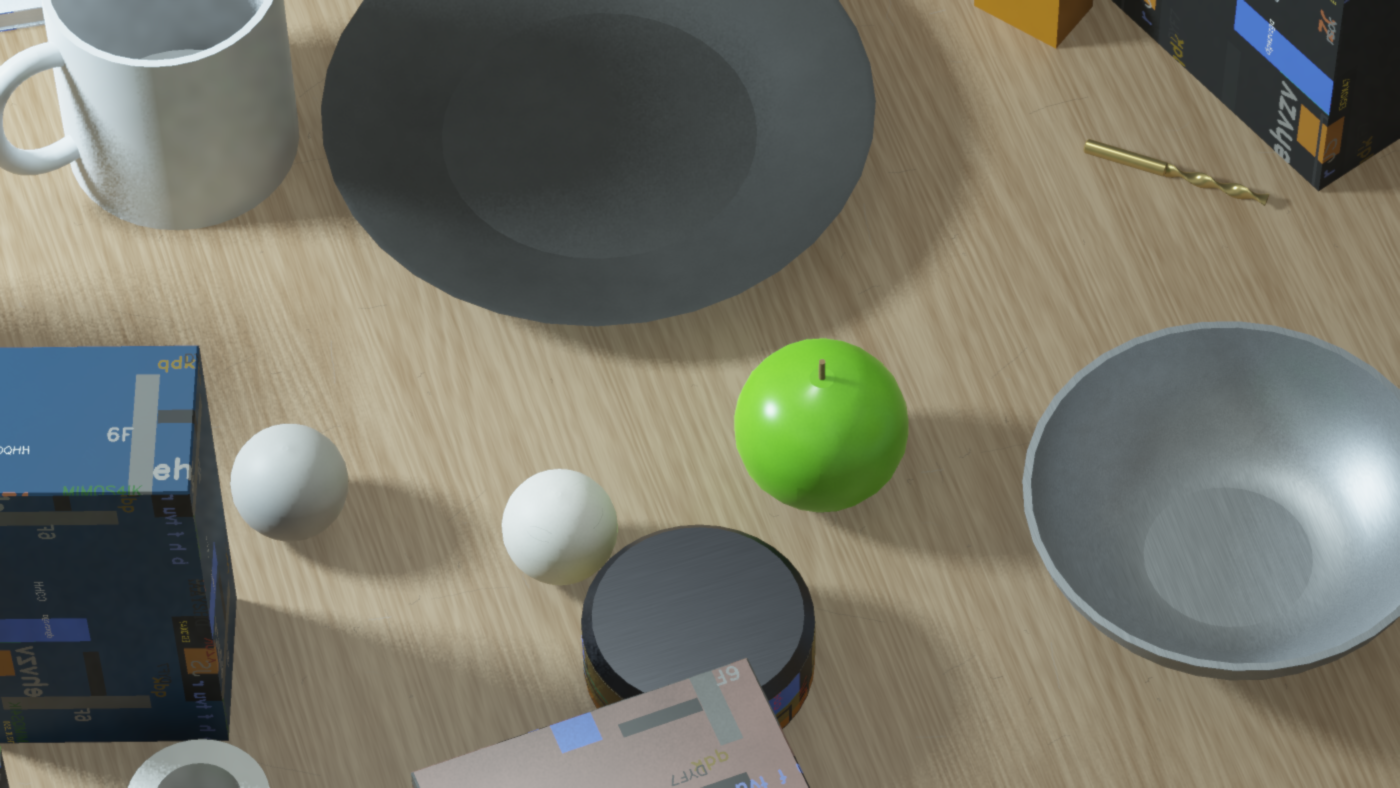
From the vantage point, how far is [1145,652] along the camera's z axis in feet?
6.155

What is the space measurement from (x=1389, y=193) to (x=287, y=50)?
17.07 inches

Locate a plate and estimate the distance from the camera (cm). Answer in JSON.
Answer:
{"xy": [597, 146], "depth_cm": 206.5}

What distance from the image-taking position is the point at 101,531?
1.799m

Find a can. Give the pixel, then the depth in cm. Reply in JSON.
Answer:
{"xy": [698, 616], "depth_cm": 189.6}

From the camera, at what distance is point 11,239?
6.713 ft

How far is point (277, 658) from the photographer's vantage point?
1929mm

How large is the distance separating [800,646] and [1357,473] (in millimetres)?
227

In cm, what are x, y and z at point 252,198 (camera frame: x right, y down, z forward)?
(-17.5, -7.6, 204.9)

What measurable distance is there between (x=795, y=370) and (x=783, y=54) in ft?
0.646

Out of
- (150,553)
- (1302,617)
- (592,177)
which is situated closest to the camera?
(150,553)

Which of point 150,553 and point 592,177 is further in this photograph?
point 592,177

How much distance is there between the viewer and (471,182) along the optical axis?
2.055m

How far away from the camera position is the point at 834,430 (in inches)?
75.60

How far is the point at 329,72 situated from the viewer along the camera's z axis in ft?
6.775

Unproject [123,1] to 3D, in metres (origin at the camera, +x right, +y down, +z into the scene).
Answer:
(-0.227, -0.155, 2.063)

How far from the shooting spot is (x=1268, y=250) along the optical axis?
6.678 ft

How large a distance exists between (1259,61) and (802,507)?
26.5 centimetres
